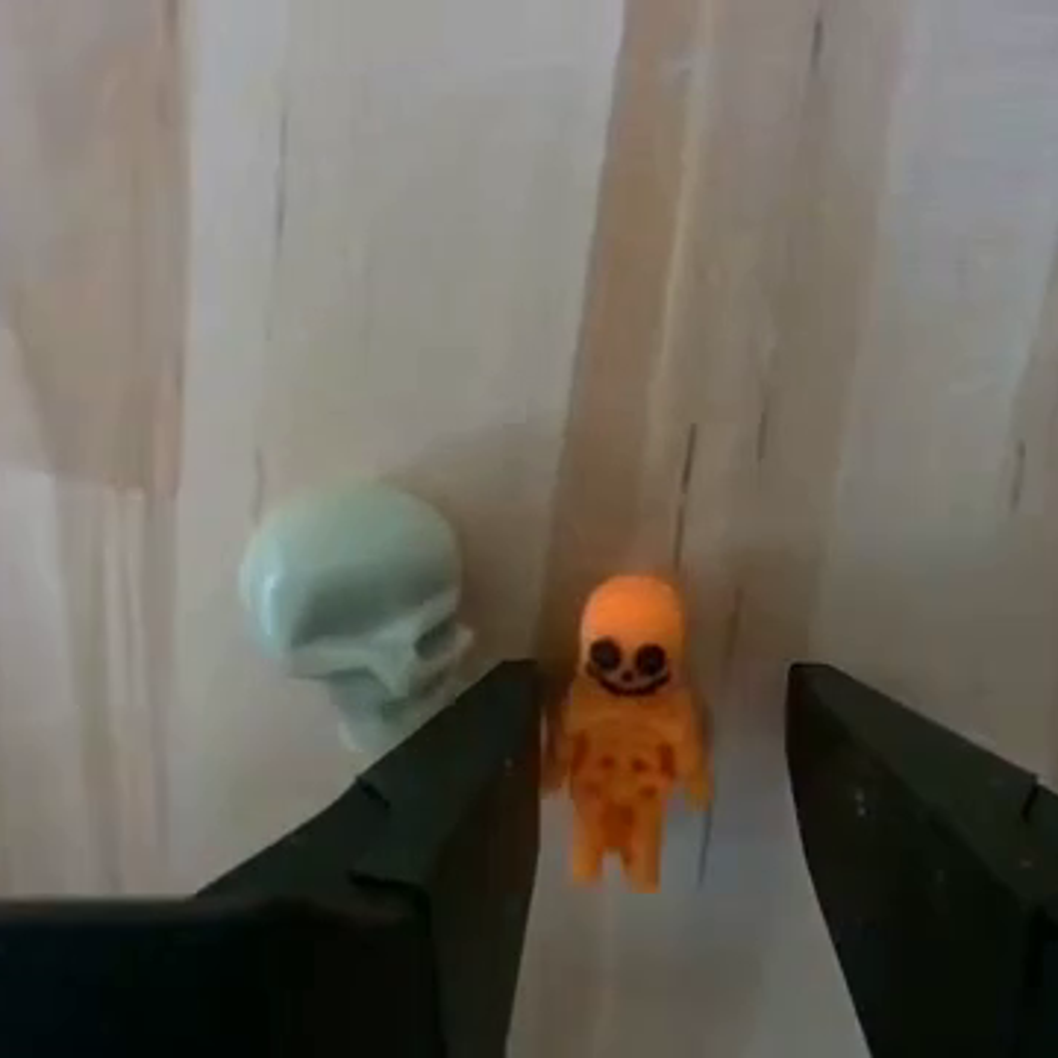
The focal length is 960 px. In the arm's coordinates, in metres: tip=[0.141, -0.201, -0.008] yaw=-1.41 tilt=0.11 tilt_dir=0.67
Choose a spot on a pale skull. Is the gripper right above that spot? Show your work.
Pale skull: pixel (357, 598)
Going straight down, the gripper lands at: (669, 703)
Gap right in the image ≈ -0.033 m
Gap up in the image ≈ 0.015 m
Image right, in the arm's axes = (cos(yaw), sin(yaw)) = (cos(-1.41), sin(-1.41)) = (0.160, -0.987)
Image up, in the arm's axes = (-sin(yaw), cos(yaw)) = (0.987, 0.160)
Move = gap right × image right + gap up × image up = -0.033 × (0.160, -0.987) + 0.015 × (0.987, 0.160) = (0.010, 0.035) m
New position = tip + move = (0.141, -0.201) + (0.010, 0.035) = (0.151, -0.166) m
Distance to move = √(0.010² + 0.035²) = 0.036 m
Lined up (within 0.02 m)? 0.036 ≥ 0.02, so no
